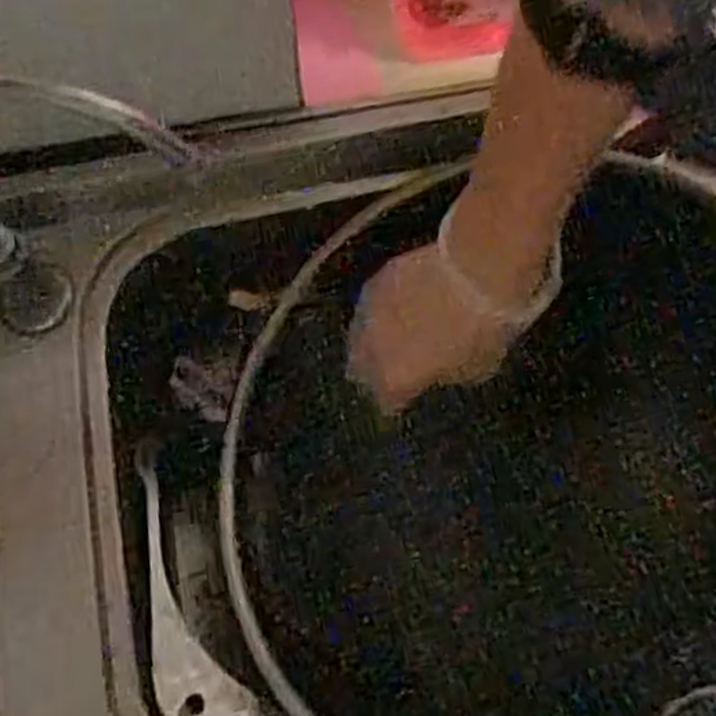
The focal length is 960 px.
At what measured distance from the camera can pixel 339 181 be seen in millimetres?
586

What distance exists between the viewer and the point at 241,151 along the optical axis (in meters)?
0.559

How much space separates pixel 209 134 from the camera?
0.555 metres

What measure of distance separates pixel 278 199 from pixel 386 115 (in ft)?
0.277

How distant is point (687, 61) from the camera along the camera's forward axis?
36.9cm

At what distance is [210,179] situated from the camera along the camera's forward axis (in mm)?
564

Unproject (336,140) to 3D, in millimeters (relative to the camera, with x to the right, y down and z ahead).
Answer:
(-13, -134, 568)

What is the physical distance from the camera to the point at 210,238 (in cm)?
58.7

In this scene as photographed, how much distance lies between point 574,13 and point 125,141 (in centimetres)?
31.0

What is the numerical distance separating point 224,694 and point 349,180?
0.953ft

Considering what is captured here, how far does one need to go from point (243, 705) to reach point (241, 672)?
0.015m

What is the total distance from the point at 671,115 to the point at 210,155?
273mm

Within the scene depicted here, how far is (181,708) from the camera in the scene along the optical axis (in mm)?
516

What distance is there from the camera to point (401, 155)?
0.584 metres

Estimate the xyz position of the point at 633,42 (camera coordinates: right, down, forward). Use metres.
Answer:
(0.109, -0.126, 0.366)

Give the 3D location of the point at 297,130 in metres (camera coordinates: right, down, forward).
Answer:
(-0.036, -0.139, 0.564)

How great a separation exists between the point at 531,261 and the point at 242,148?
0.195 m

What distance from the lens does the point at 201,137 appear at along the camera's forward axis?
0.556 metres
